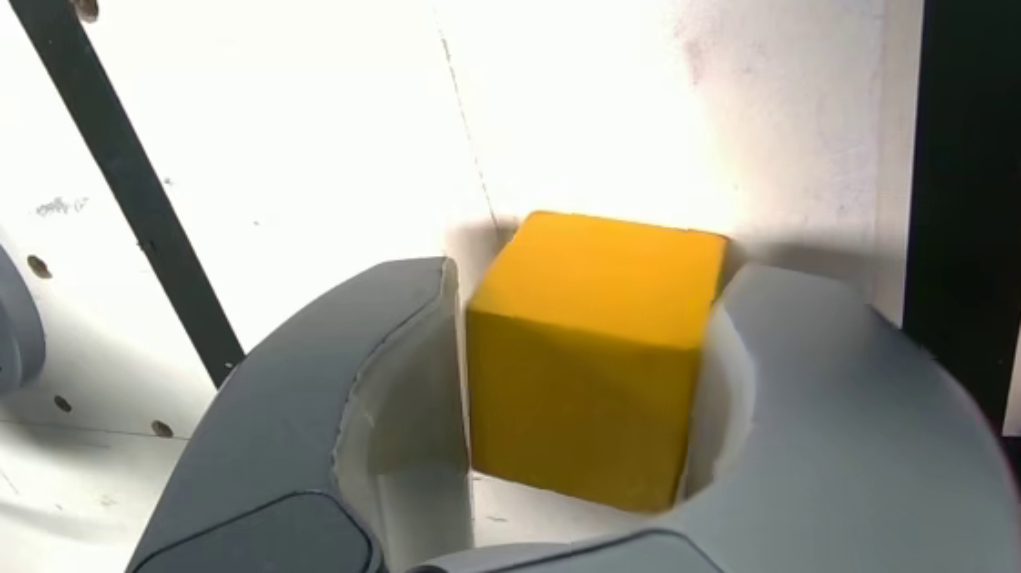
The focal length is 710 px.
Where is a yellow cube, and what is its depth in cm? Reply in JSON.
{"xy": [594, 357], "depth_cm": 11.3}
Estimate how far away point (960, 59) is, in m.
0.109
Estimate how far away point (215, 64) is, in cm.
16.2
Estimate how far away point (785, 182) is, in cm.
12.9
